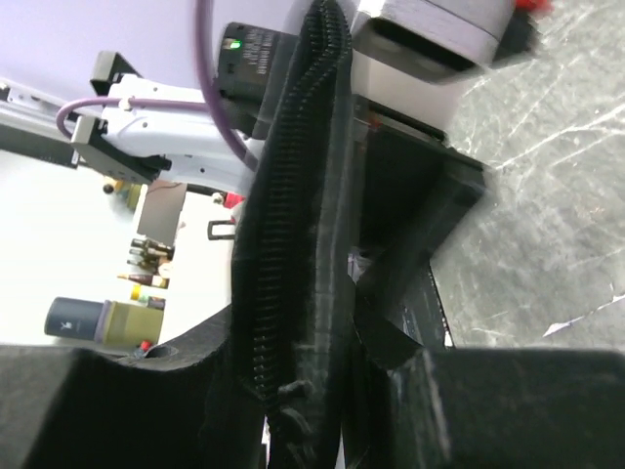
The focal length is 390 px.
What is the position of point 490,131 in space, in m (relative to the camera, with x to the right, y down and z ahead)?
(0.208, -0.123, 0.464)

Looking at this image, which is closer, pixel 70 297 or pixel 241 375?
pixel 241 375

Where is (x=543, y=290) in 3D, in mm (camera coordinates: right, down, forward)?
(208, 54, 354)

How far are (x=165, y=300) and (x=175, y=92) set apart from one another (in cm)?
239.4

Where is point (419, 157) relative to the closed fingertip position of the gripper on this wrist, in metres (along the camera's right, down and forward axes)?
(0.048, -0.050, 0.014)

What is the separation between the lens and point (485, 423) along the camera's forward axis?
30mm

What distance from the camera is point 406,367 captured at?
3.2 centimetres

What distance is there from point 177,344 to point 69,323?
8.738 feet

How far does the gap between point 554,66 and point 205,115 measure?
362 mm

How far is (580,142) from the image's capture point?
1.167 feet

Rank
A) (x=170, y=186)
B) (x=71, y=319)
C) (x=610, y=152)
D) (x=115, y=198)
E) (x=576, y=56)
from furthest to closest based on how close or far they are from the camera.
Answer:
(x=115, y=198), (x=71, y=319), (x=170, y=186), (x=576, y=56), (x=610, y=152)

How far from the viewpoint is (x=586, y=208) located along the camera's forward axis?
0.336m

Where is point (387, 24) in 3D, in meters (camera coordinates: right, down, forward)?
(0.022, -0.067, 0.123)

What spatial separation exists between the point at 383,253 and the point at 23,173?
3.288 meters

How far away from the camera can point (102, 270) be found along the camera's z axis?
2651 millimetres

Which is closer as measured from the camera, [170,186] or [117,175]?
[117,175]

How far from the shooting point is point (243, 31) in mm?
231

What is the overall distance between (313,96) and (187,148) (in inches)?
10.97

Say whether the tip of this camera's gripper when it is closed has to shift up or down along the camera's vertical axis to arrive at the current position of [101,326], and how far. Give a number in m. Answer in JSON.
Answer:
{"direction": "down", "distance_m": 0.549}

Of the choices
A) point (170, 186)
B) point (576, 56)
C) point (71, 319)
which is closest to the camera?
point (576, 56)

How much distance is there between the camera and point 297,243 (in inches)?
3.38

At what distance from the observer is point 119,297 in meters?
2.622

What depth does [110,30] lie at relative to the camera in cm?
68.9

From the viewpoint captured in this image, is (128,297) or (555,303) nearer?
(555,303)

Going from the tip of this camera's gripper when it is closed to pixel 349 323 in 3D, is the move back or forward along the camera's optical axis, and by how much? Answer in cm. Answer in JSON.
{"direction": "back", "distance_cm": 5.9}

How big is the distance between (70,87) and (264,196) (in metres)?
0.889

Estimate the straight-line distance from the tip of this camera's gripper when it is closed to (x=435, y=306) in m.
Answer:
0.367
